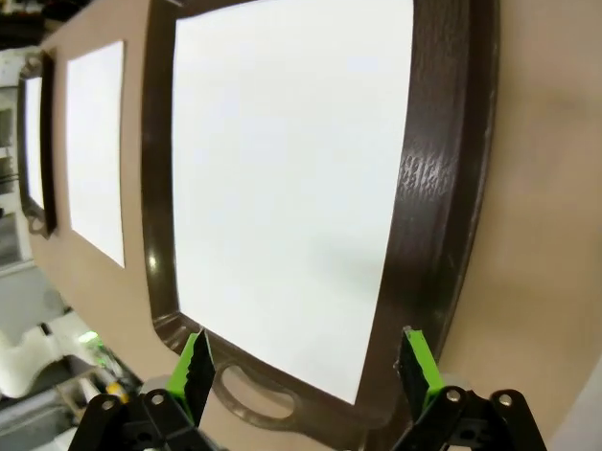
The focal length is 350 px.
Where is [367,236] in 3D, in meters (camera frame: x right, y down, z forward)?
(0.042, 0.007, 0.214)

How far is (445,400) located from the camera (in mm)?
87

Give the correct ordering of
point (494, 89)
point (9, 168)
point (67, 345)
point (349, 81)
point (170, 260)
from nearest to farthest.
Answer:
point (494, 89), point (349, 81), point (170, 260), point (67, 345), point (9, 168)

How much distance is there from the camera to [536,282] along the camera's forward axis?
16.1 centimetres

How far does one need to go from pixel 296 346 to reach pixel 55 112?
1.981 feet

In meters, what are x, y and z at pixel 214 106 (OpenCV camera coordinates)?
(-0.070, -0.096, 0.264)

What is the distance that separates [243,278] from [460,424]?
0.740 feet

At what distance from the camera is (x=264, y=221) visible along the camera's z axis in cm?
26.0

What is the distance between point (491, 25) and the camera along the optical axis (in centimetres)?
13.1

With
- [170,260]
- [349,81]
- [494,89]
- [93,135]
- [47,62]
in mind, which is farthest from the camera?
[47,62]

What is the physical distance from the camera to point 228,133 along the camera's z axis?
0.261m

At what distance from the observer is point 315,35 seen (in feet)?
0.664

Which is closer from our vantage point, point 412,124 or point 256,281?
point 412,124

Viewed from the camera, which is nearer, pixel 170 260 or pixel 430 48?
pixel 430 48

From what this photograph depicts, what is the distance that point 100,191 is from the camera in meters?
0.429

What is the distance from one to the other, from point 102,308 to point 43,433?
4.186m

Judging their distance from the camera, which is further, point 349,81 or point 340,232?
point 340,232

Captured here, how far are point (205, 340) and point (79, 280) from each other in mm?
583

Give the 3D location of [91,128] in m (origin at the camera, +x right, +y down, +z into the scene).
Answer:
(-0.296, -0.139, 0.416)

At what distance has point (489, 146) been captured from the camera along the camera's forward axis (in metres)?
0.147

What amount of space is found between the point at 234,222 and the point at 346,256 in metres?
0.101

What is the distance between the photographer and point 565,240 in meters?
0.148

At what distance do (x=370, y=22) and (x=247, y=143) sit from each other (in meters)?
0.124
